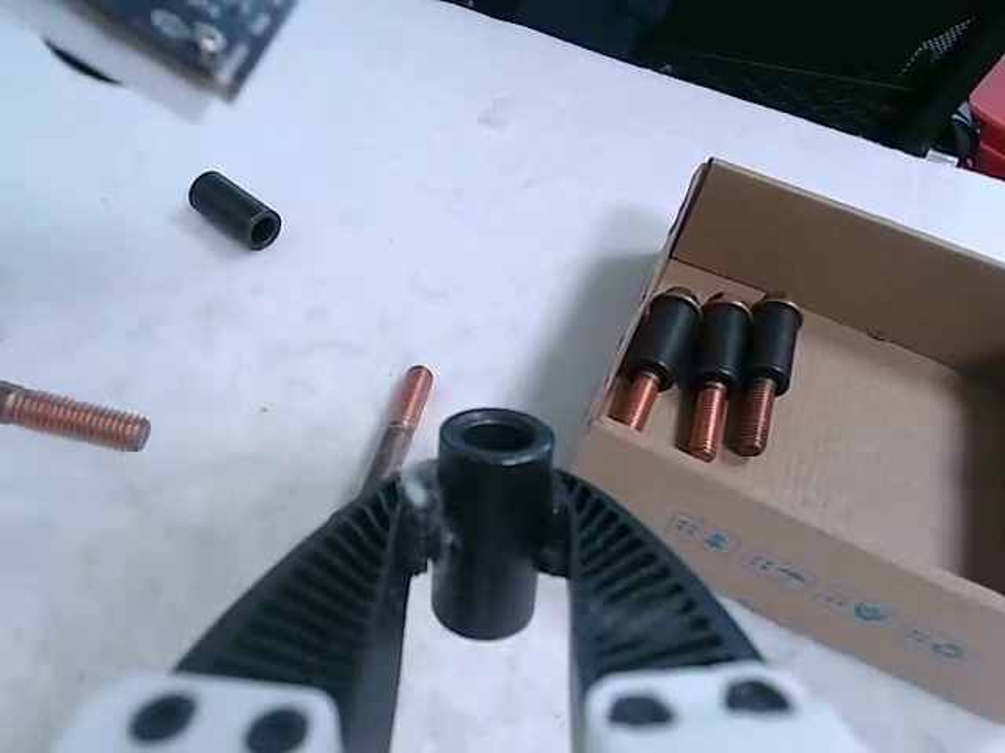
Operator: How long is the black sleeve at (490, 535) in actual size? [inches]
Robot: That's around 1.6 in.
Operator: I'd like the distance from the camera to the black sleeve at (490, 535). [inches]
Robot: Roughly 4.7 in.
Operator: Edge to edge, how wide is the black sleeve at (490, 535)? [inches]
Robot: Approximately 0.8 in.
